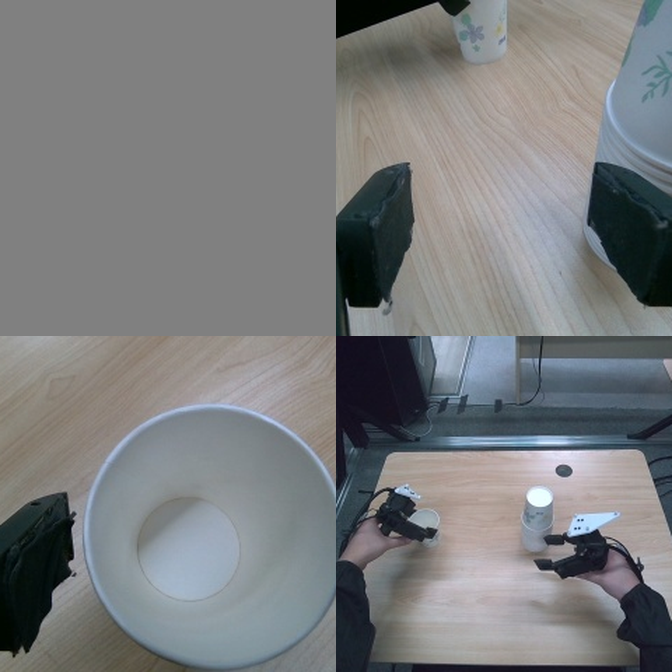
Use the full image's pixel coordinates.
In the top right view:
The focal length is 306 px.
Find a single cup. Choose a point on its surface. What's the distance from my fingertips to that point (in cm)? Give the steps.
Where the fingertips would meet: pixel (500, 185), depth ≈ 11.2 cm
Single cup: pixel (482, 27), depth ≈ 31.5 cm
Forward = object depth - fingertip depth = 31.5 - 11.2 = 20.3 cm
Right of the fingertips ≈ -0.3 cm
Down from the fingertips ≈ -15.2 cm
Total distance = sqrt(forward^2 + right^2 + down^2) = sqrt(20.3^2 + (-0.3)^2 + (-15.2)^2) = 25.4 cm
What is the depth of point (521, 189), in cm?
23.2
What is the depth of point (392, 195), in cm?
8.0
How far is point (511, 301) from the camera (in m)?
0.181
